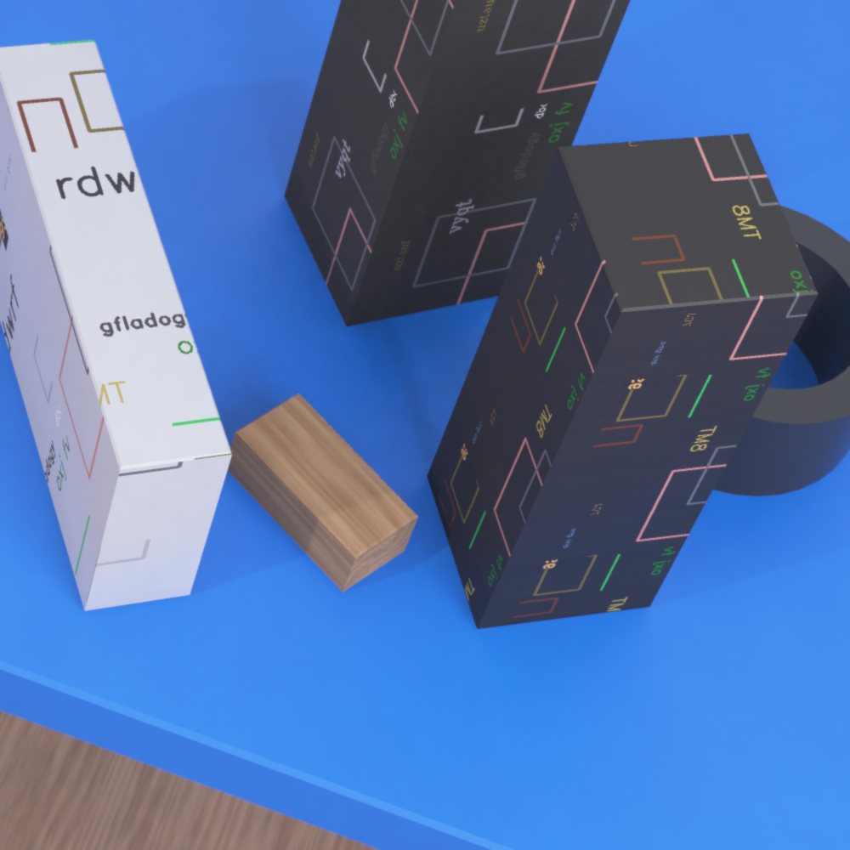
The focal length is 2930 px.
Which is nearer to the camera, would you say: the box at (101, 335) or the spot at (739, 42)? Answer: Should be the box at (101, 335).
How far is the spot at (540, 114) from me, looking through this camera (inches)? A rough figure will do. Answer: Maybe 41 inches.
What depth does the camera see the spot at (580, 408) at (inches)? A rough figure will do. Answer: Somewhere near 37 inches.
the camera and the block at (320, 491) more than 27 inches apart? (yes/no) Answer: yes
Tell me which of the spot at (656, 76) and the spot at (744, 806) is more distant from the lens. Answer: It's the spot at (656, 76).
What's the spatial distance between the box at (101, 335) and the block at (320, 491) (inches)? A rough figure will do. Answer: Looks like 4 inches.
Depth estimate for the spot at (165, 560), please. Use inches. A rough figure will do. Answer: Its depth is about 40 inches.
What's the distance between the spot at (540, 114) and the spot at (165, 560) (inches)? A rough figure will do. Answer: About 8 inches apart.
